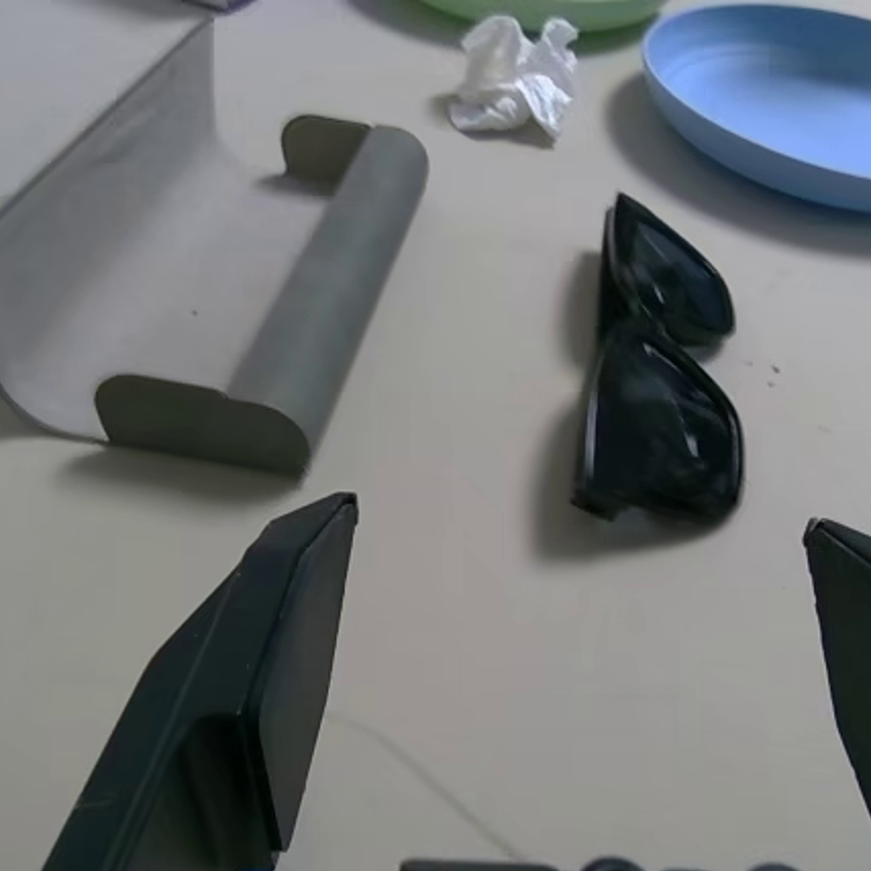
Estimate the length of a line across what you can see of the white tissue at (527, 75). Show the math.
Actual size ≈ 5.8 cm
Opposite edges: (467, 70), (575, 80)
Size in pixels = √((575 - 467)² + (80 - 70)²) = 108 px
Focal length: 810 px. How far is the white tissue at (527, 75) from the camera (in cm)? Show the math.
Distance from the camera = focal length · actual size / size in pixels = 810 · 5.8 / 108 = 43.5 cm
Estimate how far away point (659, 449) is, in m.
0.260
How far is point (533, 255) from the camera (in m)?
0.343
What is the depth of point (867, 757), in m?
0.102
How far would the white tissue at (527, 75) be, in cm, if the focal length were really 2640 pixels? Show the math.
Distance from the camera = focal length · actual size / size in pixels = 2640 · 5.8 / 108 = 141.8 cm
